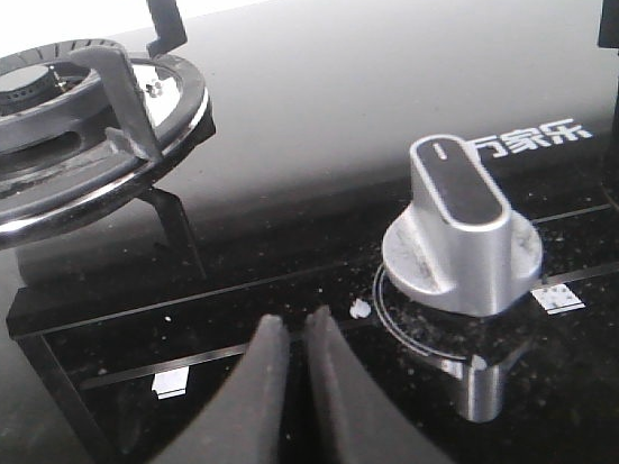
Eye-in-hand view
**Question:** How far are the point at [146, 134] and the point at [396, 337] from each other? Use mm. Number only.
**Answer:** 145

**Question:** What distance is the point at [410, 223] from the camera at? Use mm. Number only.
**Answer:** 162

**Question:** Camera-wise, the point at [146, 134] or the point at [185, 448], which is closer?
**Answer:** point at [185, 448]

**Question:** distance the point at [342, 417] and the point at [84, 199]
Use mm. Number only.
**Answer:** 203

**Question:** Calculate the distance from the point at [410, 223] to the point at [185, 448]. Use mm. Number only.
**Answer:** 107

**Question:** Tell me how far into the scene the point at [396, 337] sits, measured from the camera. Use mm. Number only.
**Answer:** 154

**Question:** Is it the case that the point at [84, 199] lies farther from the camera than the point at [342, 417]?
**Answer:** Yep.

